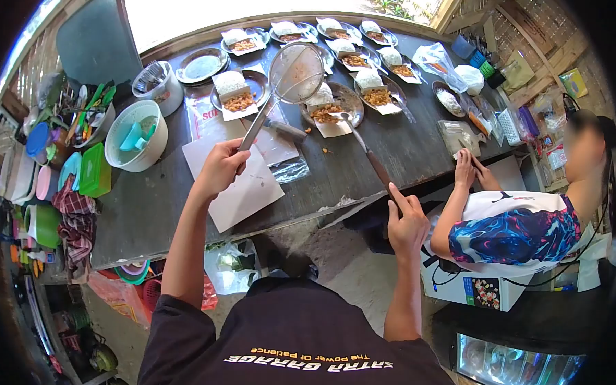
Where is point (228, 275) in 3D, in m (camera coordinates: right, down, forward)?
(-0.401, 0.422, 0.958)

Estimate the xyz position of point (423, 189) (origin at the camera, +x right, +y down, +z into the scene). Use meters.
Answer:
(0.885, -0.024, 1.442)

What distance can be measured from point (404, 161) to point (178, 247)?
60.7 centimetres

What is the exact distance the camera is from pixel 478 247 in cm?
32.1

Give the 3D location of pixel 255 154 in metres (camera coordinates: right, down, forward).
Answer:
(-0.136, -0.101, 0.532)

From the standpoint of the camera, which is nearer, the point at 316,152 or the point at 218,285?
the point at 316,152

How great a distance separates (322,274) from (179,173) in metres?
1.181

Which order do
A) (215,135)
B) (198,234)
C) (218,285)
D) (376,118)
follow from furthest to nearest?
(218,285) → (376,118) → (215,135) → (198,234)

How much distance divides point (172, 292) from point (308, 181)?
40.2 centimetres

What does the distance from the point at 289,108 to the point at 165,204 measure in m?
0.447

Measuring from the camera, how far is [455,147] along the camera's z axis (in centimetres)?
62.8

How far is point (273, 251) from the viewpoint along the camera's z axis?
1.366 metres

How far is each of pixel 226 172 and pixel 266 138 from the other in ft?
0.851

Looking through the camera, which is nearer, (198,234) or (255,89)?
(198,234)

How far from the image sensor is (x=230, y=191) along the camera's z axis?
498 mm

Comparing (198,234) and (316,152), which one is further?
(316,152)

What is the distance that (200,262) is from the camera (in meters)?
0.321

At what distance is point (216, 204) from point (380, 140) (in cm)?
49.1

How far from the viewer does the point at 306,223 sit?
1.456m

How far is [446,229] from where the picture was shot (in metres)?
0.474

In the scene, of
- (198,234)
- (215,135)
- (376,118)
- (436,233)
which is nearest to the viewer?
(198,234)

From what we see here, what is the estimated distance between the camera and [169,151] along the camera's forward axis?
0.510 m

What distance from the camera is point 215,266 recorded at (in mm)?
948
